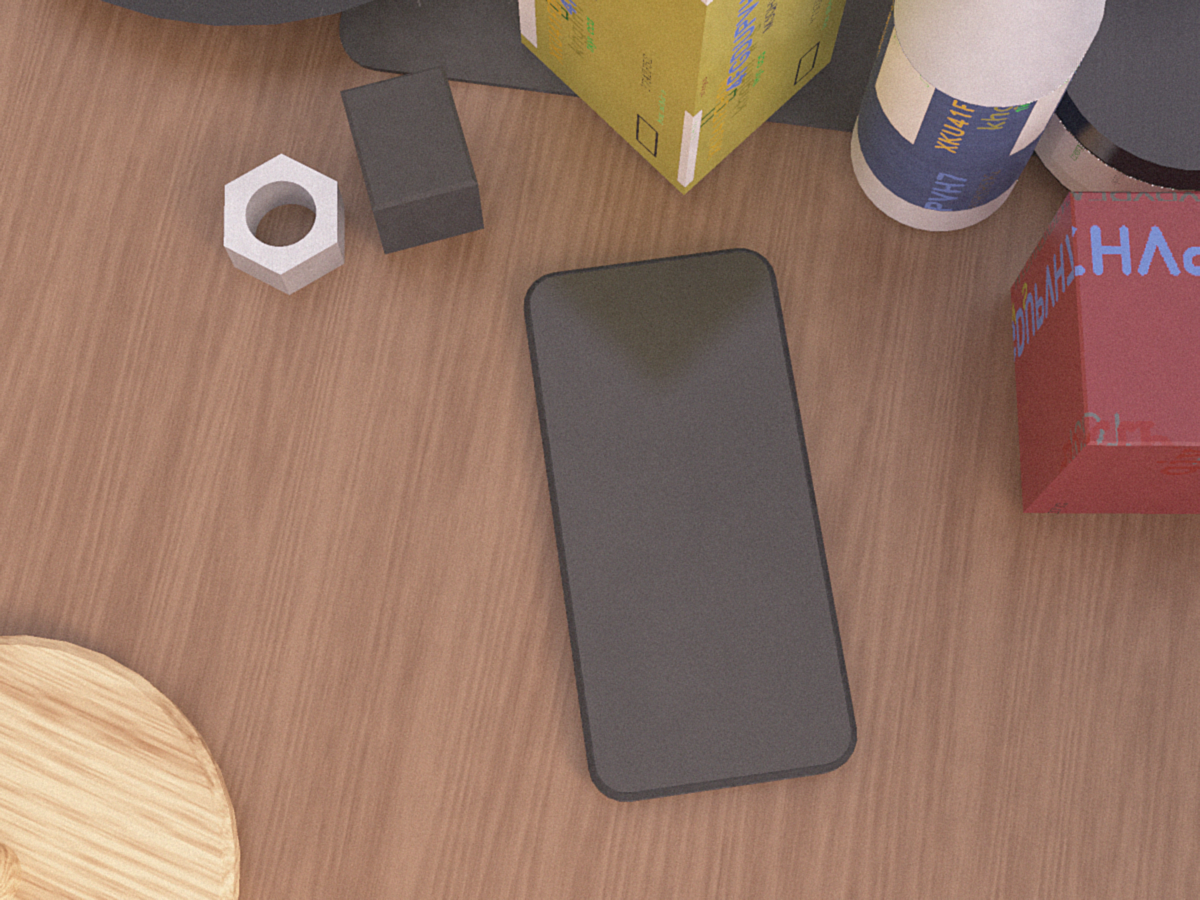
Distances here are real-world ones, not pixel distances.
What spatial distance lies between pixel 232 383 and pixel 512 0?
0.145 m

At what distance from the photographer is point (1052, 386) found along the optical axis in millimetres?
505

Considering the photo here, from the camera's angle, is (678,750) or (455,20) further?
(455,20)

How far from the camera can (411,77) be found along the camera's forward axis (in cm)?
53.6

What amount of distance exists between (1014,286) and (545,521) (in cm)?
15.2

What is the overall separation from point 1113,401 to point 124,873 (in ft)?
0.921

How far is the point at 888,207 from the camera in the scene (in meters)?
0.557

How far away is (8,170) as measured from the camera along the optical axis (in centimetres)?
56.6

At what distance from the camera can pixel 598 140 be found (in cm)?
57.0

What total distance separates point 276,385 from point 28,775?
0.418 ft

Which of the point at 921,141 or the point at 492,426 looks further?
the point at 492,426

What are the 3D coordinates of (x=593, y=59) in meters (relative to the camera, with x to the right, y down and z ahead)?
(-0.002, -0.110, 0.538)

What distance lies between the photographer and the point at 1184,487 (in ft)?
1.674

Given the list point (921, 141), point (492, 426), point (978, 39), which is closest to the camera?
point (978, 39)

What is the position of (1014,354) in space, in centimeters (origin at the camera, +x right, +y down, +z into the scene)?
(12.0, -2.8, 55.1)

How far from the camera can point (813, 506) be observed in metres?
0.532

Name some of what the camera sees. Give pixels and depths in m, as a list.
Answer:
- nut [270, 194]: 0.554 m

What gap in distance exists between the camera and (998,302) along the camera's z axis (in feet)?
1.826
